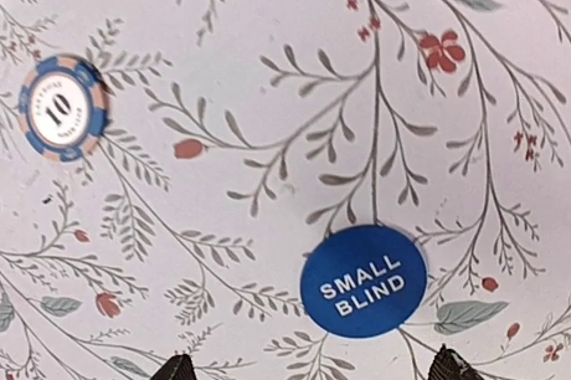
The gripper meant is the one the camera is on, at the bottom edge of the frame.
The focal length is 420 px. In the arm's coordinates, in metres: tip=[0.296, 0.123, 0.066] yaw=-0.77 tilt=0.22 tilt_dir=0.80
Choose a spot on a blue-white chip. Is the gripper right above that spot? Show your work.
Blue-white chip: pixel (63, 98)
Going straight down, the gripper lands at: (311, 264)
Offset right in the picture ≈ -0.089 m
Offset up in the picture ≈ 0.066 m
Picture right, in the arm's axes = (cos(yaw), sin(yaw)) = (cos(-0.77), sin(-0.77)) = (0.718, -0.696)
Picture up, in the arm's axes = (-sin(yaw), cos(yaw)) = (0.696, 0.718)
Move = offset right * picture right + offset up * picture up = -0.089 * (0.718, -0.696) + 0.066 * (0.696, 0.718) = (-0.018, 0.109) m
Goal = tip + move = (0.296, 0.123) + (-0.018, 0.109) = (0.278, 0.232) m
Distance to move = sqrt((-0.018)^2 + 0.109^2) = 0.110 m
Lined up (within 0.02 m)? 0.110 >= 0.02, so no
